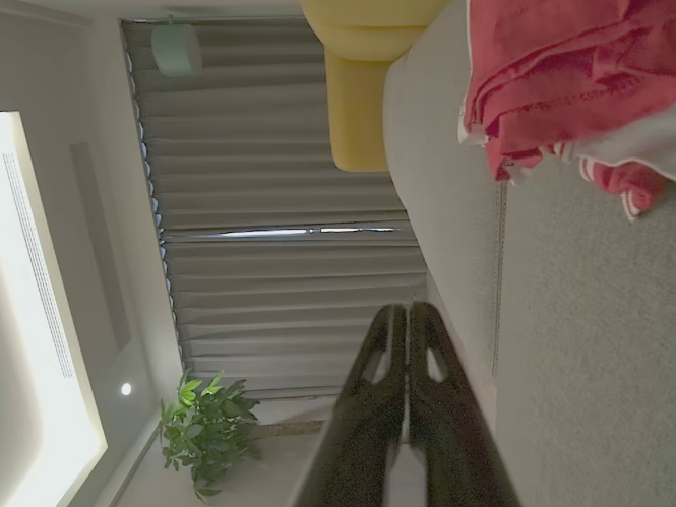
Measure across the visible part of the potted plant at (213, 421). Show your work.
True span ≈ 73.2 cm
Edge pixels: (164, 466), (245, 393)
Apparent span = √((245 - 164)² + (466 - 393)²) = 109 px
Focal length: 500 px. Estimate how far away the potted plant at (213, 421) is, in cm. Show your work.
Distance = focal length · true span / apparent span = 500 · 73.2 / 109 = 335.8 cm
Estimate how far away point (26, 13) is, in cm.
251.4
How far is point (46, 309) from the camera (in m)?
2.72
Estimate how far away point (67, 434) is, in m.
2.85
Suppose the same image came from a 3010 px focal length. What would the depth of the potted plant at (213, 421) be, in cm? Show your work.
Distance = focal length · true span / apparent span = 3010 · 73.2 / 109 = 2021.4 cm
